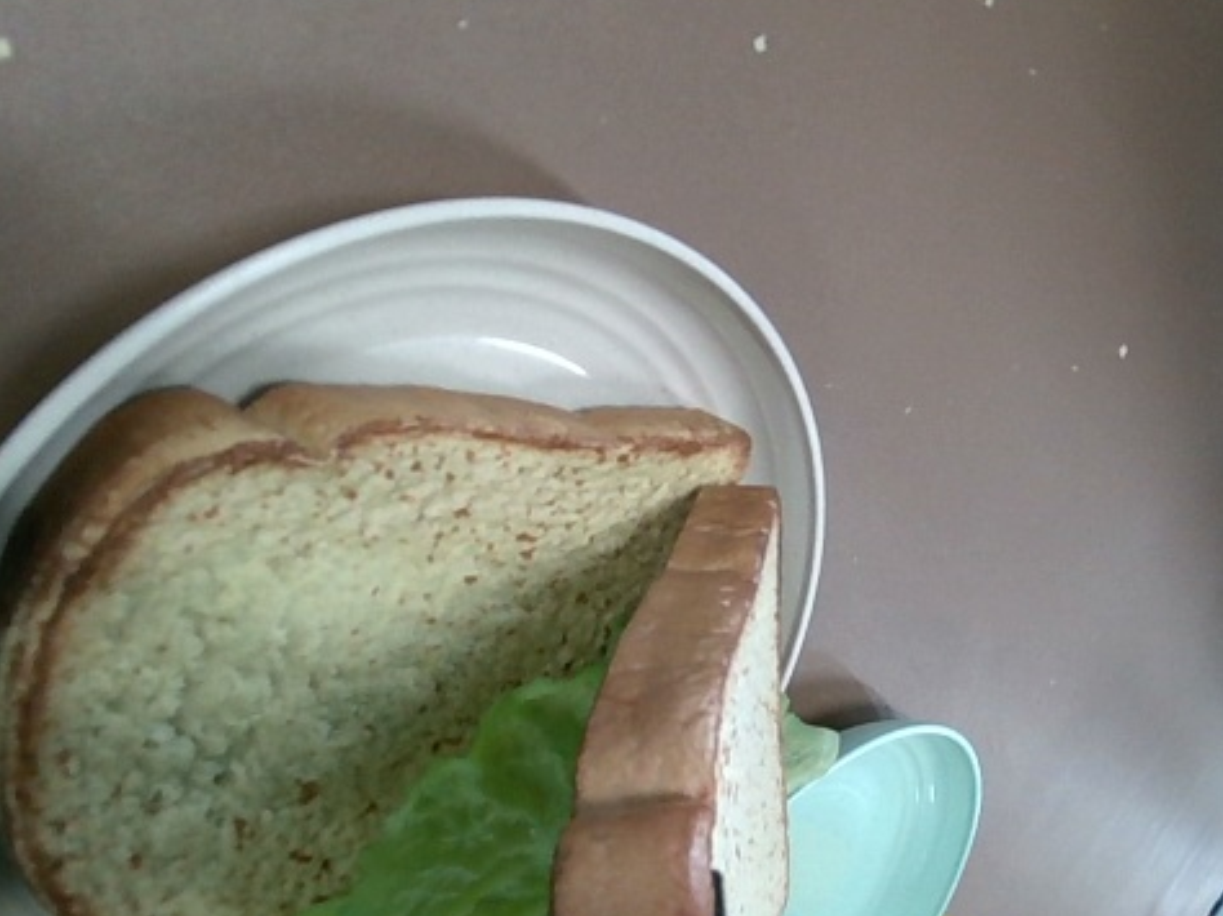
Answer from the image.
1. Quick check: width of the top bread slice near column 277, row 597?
11.0 cm or so.
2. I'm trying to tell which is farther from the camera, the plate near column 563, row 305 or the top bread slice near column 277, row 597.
the plate
